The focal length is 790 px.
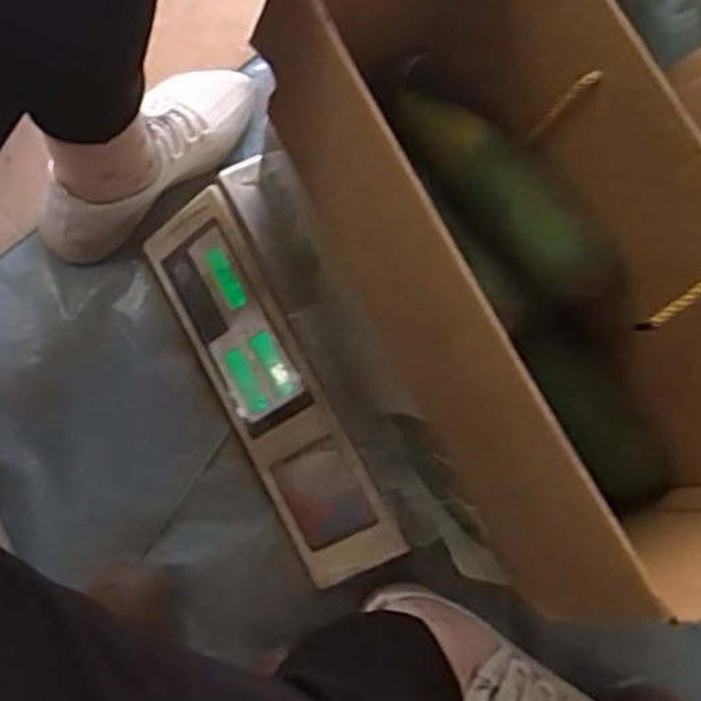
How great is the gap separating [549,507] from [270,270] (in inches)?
13.28

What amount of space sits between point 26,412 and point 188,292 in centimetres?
17.3

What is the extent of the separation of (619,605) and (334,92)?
271mm

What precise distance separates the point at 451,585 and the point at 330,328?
240 mm

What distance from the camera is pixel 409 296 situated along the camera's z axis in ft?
1.333

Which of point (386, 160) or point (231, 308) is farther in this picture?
point (231, 308)

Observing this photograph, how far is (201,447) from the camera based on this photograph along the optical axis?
690mm

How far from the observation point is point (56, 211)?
64.5cm

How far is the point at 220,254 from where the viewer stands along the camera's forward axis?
666mm

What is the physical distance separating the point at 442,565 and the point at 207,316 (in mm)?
288

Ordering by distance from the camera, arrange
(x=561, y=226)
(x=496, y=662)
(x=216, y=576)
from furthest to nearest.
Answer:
1. (x=216, y=576)
2. (x=496, y=662)
3. (x=561, y=226)

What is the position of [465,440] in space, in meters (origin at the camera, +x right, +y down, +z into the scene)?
(0.055, 0.043, 0.399)

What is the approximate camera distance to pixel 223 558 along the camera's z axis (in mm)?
668

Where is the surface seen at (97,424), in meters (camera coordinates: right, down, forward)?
(-0.220, 0.064, 0.678)

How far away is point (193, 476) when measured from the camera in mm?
683

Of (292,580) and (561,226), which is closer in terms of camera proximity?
(561,226)

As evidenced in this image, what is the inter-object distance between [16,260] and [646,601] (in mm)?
574

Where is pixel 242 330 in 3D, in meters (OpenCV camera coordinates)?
(-0.092, -0.018, 0.665)

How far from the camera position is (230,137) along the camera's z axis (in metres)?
0.732

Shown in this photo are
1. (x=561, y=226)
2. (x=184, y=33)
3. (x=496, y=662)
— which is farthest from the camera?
(x=184, y=33)

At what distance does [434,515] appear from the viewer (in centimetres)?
59.3

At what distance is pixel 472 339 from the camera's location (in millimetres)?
366

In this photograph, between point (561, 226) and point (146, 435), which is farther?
point (146, 435)
